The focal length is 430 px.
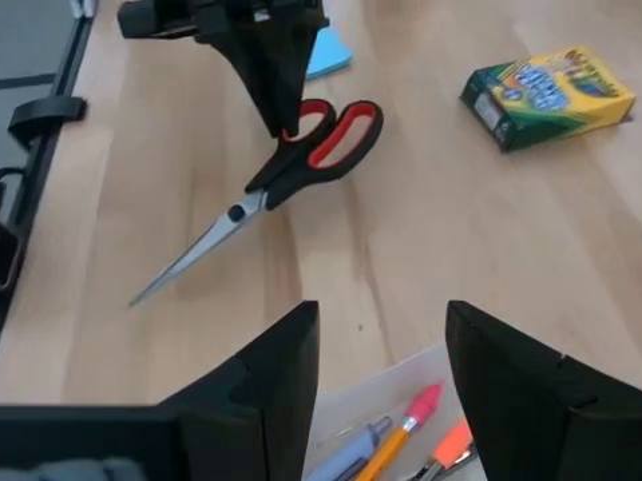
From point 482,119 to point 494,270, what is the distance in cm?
13.6

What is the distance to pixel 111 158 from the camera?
1.138ft

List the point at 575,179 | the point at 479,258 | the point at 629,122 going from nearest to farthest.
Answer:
the point at 479,258, the point at 575,179, the point at 629,122

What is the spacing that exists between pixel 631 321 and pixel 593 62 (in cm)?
21.2

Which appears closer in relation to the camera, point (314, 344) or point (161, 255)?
point (314, 344)

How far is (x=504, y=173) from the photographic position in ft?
1.03

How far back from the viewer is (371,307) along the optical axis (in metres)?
0.26

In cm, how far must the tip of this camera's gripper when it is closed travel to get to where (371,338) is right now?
14.9

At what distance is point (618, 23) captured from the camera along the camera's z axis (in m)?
0.41

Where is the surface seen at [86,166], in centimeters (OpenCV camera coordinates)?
(-18.2, -5.8, 34.4)

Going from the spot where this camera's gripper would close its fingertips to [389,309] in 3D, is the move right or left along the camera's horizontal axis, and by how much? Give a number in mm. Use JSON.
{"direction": "right", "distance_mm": 26}

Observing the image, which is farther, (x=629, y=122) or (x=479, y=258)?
(x=629, y=122)

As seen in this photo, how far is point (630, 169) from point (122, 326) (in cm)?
36.7

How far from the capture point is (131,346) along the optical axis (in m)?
0.26

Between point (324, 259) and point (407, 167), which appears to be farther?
point (407, 167)

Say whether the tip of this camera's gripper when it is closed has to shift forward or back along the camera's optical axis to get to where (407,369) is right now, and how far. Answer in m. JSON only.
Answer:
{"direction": "forward", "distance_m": 0.132}

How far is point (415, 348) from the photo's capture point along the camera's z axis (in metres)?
0.25

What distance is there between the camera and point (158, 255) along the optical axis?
29.4cm

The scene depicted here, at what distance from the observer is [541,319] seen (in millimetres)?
251

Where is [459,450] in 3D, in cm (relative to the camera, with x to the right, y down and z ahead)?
(6.6, 10.0, 20.1)

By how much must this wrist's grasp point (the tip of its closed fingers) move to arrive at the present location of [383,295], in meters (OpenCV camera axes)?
(0.023, 0.015, 0.158)

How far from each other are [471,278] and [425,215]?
5.5cm

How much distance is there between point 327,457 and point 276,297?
0.317ft

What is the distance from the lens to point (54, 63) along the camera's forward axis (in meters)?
1.81

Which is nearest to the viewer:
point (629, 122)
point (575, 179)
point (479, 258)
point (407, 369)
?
point (407, 369)

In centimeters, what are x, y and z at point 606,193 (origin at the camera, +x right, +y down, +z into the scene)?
(20.4, -3.4, 29.9)

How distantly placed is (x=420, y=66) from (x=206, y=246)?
260 millimetres
